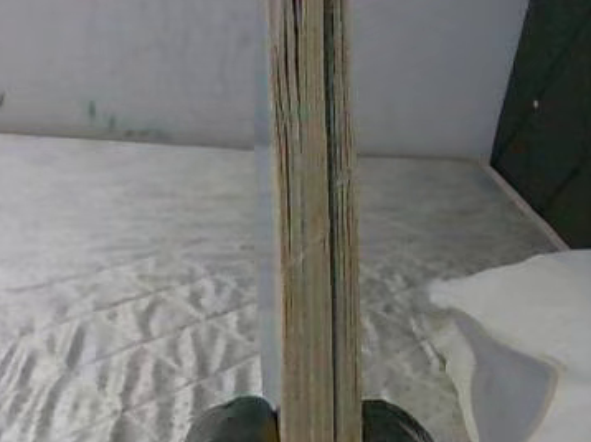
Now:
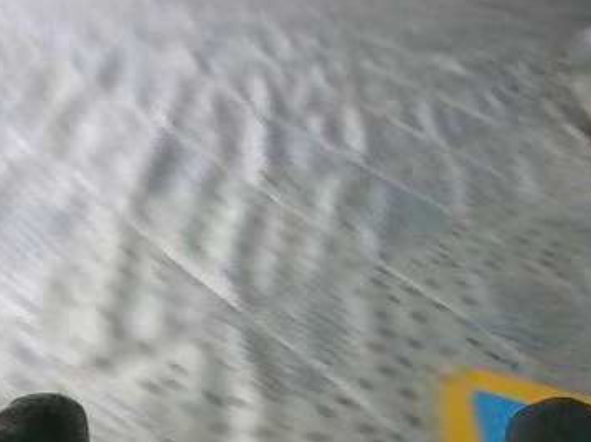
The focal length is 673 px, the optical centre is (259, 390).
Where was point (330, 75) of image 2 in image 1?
[244, 324]
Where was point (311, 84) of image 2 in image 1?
[228, 338]
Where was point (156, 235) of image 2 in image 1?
out of view
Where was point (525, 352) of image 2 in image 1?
out of view
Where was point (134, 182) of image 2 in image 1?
out of view
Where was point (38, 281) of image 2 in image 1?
out of view
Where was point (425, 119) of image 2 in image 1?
hidden
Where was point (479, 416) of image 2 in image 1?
out of view
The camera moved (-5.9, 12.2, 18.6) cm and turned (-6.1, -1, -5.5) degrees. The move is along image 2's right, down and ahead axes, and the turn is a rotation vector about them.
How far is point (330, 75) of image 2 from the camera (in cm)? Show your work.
Match in image 1: (244, 324)
Lens distortion: small
Without the rotation = (244, 324) rotated by (6.1, 1, 5.5) degrees = (266, 250)
Disparity in y = 250 - 75 = 175 px
Pixels from centre = 250 - 390 = -140 px
Depth = (focal length × move down - pixels from centre × move ahead) / disparity = (673 × 12.2 - (-140) × 18.6) / 175 = (8210.6 - (-2604)) / 175 = 10814.6 / 175 = 61.8 cm
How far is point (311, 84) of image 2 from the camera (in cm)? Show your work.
Match in image 1: (228, 338)
Lens distortion: small
Without the rotation = (228, 338) rotated by (6.1, 1, 5.5) degrees = (248, 263)
Disparity in y = 263 - 84 = 179 px
Pixels from centre = 263 - 390 = -127 px
Depth = (focal length × move down - pixels from centre × move ahead) / disparity = (673 × 12.2 - (-127) × 18.6) / 179 = (8210.6 - (-2362.2)) / 179 = 10572.8 / 179 = 59.1 cm
